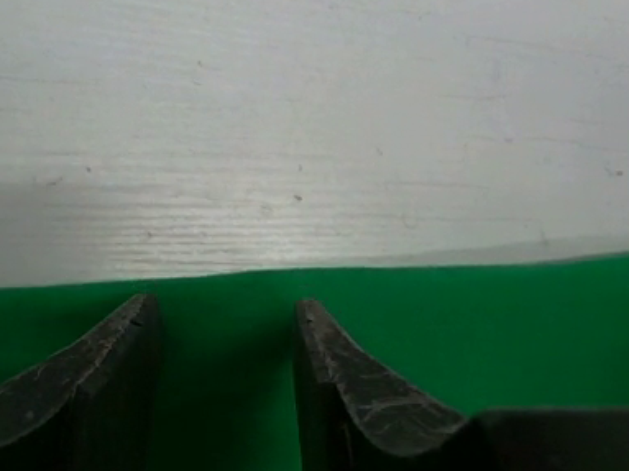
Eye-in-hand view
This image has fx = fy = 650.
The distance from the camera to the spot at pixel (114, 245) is 6.0 inches.
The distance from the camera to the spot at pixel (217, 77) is 6.5 inches.
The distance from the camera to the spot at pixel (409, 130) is 7.4 inches.
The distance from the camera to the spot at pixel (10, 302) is 5.4 inches.
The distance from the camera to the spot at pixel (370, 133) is 7.2 inches.
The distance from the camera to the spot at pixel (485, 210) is 7.7 inches.
